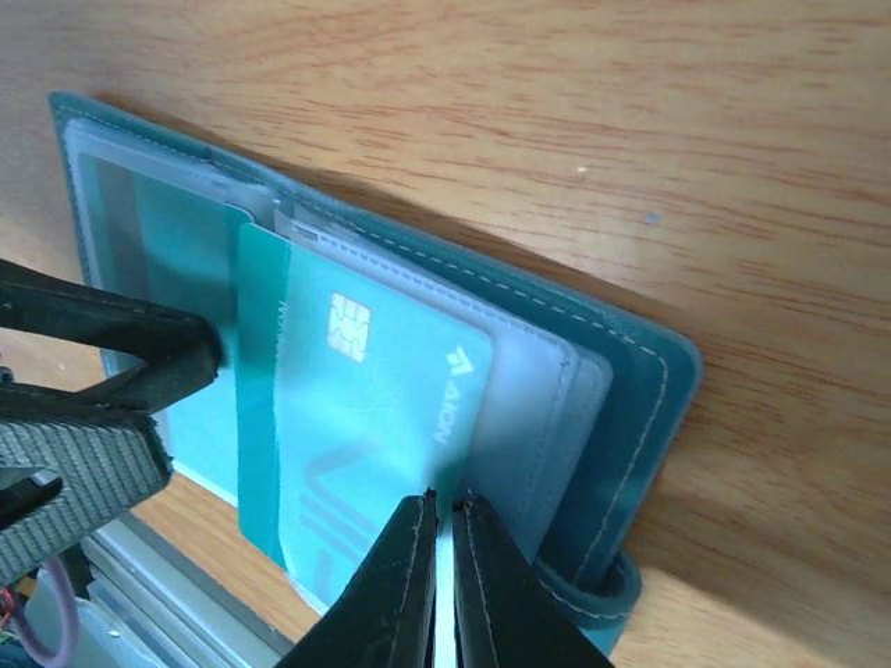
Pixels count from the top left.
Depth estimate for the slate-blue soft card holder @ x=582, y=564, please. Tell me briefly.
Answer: It's roughly 3.6 inches from the lens.
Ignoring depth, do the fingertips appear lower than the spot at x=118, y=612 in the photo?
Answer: No.
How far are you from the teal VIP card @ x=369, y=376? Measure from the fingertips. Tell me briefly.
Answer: Roughly 1.1 inches.
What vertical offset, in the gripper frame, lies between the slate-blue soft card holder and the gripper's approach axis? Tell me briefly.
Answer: Shift 0.1 inches down to line up.
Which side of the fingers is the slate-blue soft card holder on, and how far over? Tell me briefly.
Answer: That's 0.9 inches right.
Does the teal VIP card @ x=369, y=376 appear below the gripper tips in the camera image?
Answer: No.
